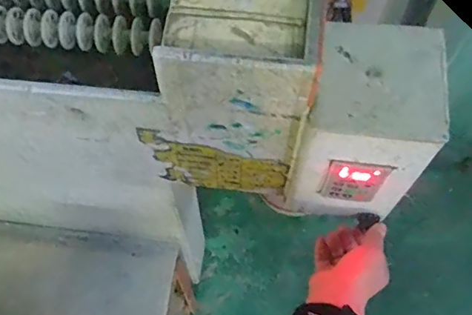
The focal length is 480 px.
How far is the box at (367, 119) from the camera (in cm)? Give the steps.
Opposite edges: (368, 23), (367, 213)
Actual size ≈ 21.4 cm
Apparent size = √((368 - 367)² + (213 - 23)²) = 190 px
Distance = focal length · actual size / apparent size = 480 · 21.4 / 190 = 54.1 cm
